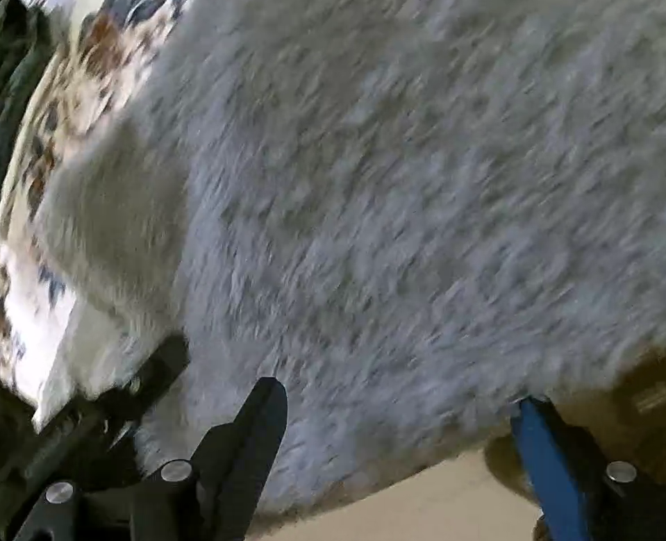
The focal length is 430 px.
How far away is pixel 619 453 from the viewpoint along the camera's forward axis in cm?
46.8

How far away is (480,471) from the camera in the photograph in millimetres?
578

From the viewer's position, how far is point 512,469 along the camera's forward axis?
1.821 feet

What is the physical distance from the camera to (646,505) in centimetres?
5.3

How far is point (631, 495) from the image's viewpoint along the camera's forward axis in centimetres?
5.8

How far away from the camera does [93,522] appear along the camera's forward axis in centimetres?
6.6

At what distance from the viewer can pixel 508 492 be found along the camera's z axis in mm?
557

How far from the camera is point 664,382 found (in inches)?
17.18
